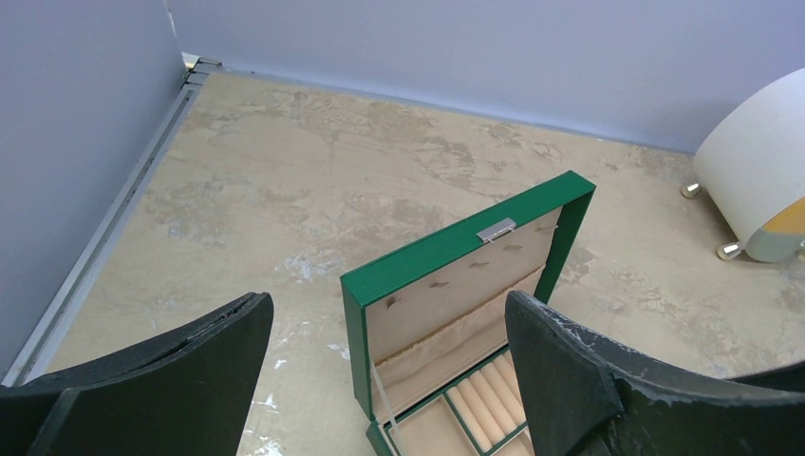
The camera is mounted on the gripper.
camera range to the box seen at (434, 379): 38.8 centimeters
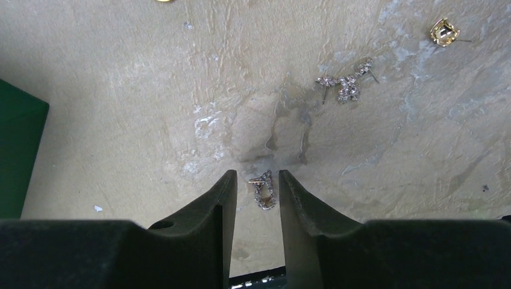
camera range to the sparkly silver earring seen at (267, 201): 17.4 centimeters
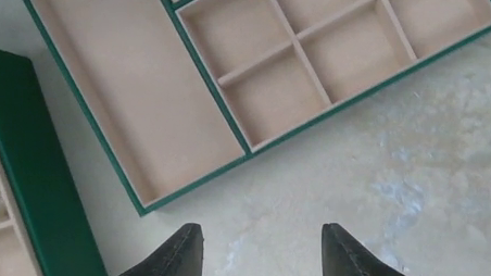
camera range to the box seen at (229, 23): 26.1 centimeters
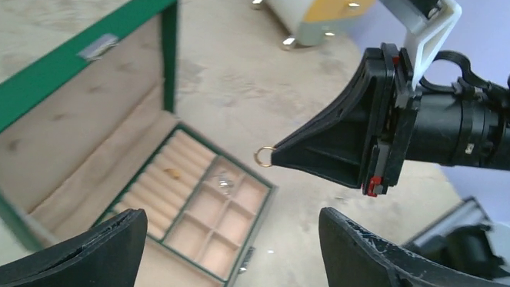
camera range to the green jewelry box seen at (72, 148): 29.1 centimeters
